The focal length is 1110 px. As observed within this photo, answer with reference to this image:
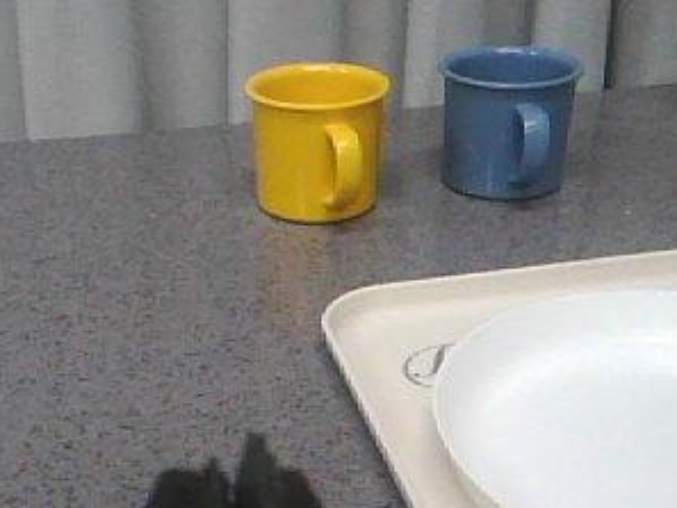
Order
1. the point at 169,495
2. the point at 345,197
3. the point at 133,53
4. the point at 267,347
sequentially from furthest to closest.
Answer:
the point at 133,53 > the point at 345,197 > the point at 267,347 > the point at 169,495

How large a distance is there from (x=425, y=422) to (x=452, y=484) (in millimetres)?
38

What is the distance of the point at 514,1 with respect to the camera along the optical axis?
80.3 centimetres

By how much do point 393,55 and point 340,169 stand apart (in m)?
0.24

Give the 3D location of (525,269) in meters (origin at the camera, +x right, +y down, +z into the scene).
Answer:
(0.085, 0.008, 0.524)

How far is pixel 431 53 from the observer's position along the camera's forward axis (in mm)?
778

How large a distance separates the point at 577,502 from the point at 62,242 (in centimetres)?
31.5

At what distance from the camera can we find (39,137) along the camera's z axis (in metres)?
0.74

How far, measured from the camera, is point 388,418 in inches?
16.99

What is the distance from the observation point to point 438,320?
50.2 centimetres

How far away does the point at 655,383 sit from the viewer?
45.5 cm

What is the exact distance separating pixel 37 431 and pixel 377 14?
448 millimetres

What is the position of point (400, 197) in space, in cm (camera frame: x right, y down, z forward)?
(3.5, -3.2, 64.4)

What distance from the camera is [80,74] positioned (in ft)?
2.39

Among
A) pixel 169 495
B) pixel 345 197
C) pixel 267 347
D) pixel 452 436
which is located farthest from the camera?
pixel 345 197

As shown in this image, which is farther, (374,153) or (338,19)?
(338,19)

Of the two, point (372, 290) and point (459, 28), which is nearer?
point (372, 290)

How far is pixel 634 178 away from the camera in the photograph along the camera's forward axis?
0.67 metres

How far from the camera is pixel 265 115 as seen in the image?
0.60 metres

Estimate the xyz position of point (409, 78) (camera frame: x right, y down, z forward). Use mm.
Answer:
(49, -123, 796)

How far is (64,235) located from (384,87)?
0.19 metres

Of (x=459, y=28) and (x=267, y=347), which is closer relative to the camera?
(x=267, y=347)

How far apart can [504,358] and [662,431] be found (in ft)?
0.21
